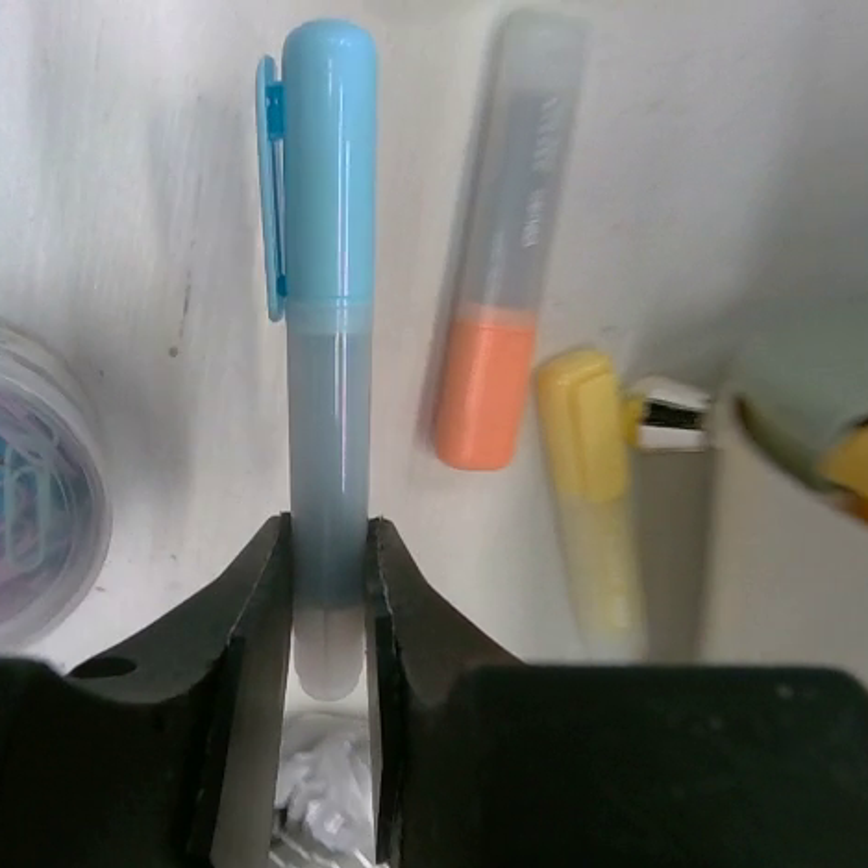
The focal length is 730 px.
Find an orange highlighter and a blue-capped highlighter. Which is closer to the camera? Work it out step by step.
Orange highlighter: at (539, 50), depth ~ 18.9 cm
Blue-capped highlighter: at (317, 115), depth ~ 10.2 cm
Depths: 10.2 < 18.9
Closer: blue-capped highlighter
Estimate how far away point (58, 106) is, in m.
0.16
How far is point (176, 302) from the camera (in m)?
0.18
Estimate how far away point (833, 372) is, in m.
0.15
